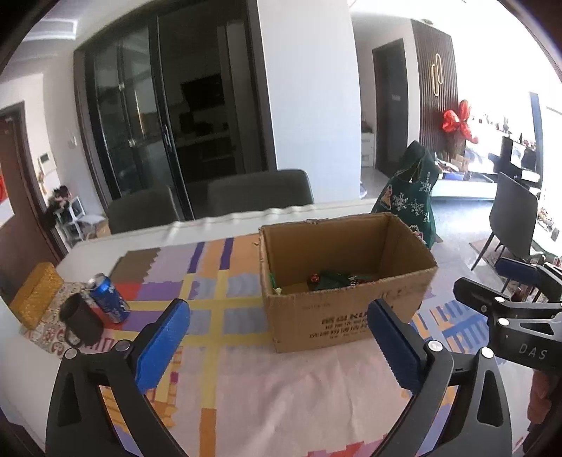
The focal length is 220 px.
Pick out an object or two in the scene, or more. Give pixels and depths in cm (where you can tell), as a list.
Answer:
- yellow woven box (34,295)
- open cardboard box (337,309): 23.4 cm
- blue soda can (108,299): 31.9 cm
- dark mug (80,320)

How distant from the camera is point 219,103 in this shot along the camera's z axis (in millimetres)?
2734

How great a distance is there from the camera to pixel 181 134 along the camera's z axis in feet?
9.65

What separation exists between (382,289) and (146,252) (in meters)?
0.63

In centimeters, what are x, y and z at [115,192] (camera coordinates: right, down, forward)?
(-138.6, -40.0, 142.6)

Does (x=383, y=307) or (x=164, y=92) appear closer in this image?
(x=383, y=307)

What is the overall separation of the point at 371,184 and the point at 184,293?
2.81 metres

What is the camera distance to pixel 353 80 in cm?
102.0

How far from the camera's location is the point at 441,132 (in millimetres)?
1751

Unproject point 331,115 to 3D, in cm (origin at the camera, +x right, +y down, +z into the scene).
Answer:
(33.2, -76.9, 116.3)

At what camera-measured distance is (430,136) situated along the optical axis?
1.81 meters

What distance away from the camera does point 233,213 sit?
0.70m

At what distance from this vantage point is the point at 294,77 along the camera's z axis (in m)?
1.02

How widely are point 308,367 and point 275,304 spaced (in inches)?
5.50

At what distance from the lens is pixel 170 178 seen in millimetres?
1446

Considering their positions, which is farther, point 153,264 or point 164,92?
point 164,92

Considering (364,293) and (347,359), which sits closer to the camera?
(364,293)

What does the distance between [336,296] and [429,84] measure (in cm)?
264.6
